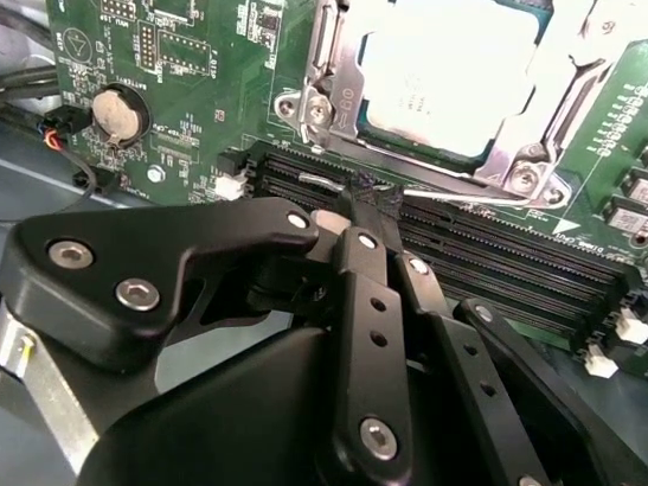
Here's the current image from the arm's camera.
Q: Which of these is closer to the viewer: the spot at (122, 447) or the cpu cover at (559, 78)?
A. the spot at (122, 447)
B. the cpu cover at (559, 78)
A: A.
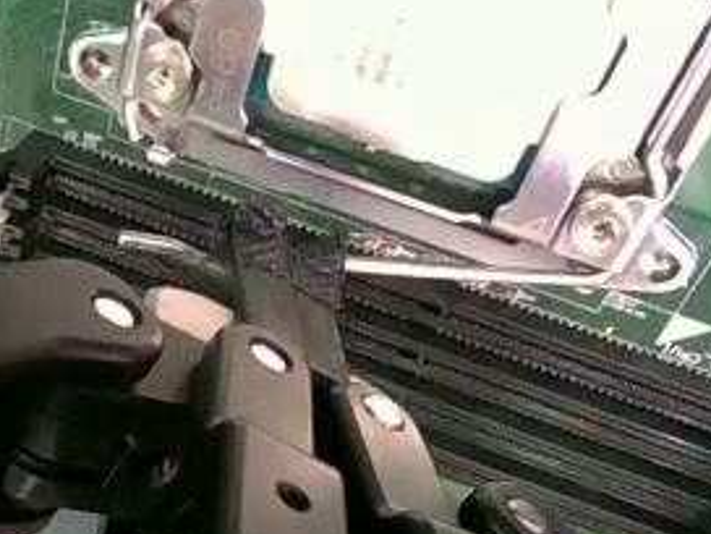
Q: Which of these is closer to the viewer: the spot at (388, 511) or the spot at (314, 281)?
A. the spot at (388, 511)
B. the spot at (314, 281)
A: A.
